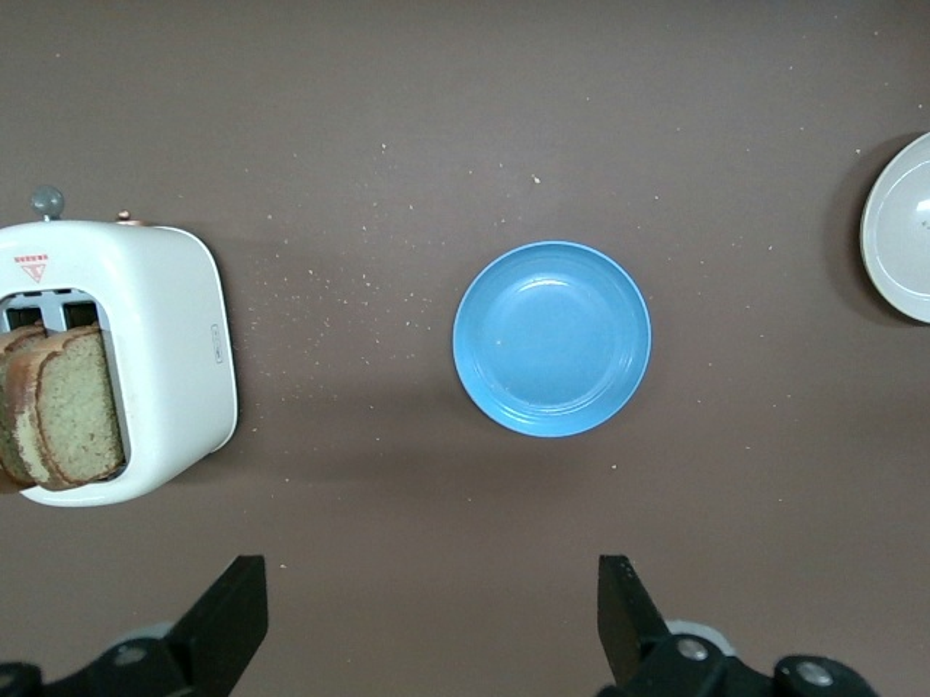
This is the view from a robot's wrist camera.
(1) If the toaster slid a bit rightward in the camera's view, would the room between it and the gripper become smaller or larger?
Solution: Smaller
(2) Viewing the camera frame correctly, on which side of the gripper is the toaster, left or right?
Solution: Left
